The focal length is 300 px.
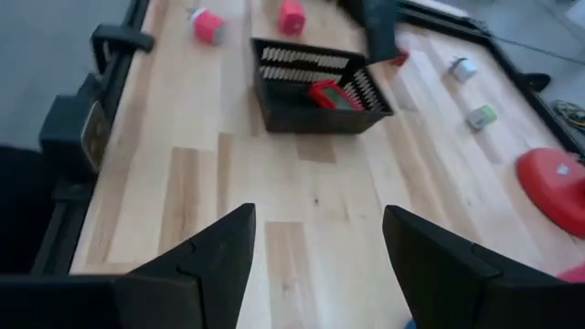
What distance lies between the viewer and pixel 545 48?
404.4 centimetres

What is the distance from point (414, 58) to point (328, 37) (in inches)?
7.13

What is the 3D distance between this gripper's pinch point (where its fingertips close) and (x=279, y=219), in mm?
172

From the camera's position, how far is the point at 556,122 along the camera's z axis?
0.567m

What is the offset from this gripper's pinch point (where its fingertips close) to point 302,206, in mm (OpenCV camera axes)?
(-1, 22, 183)

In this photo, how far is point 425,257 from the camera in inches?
3.06

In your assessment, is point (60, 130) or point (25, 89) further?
point (25, 89)

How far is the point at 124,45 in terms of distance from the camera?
0.337 meters

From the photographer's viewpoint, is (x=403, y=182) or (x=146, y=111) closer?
(x=146, y=111)

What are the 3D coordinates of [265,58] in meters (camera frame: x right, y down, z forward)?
(-0.032, -0.130, 0.359)

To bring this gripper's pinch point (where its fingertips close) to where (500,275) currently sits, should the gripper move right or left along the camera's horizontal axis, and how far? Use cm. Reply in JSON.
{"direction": "right", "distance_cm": 3.1}

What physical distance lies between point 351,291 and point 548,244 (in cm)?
30.6

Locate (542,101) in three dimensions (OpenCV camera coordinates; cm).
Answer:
(51.1, -13.2, 59.9)

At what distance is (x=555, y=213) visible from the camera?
1.325 feet

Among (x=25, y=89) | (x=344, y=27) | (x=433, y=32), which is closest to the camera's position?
(x=344, y=27)

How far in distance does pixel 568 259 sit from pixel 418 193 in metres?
0.218

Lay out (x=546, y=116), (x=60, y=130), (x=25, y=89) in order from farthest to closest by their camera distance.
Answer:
1. (x=25, y=89)
2. (x=546, y=116)
3. (x=60, y=130)

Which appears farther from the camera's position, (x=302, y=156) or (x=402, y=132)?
(x=402, y=132)

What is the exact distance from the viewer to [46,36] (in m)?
1.411

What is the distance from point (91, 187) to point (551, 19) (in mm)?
7059

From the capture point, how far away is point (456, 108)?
1.659ft

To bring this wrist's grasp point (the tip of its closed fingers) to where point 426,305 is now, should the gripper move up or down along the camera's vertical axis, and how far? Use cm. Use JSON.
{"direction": "down", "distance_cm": 1.8}

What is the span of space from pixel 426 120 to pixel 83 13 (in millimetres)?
1887

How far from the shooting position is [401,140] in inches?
15.95

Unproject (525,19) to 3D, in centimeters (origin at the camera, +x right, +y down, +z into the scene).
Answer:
(358.9, -226.2, 453.0)

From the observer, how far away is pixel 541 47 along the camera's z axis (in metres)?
4.028

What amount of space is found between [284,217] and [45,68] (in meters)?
1.575
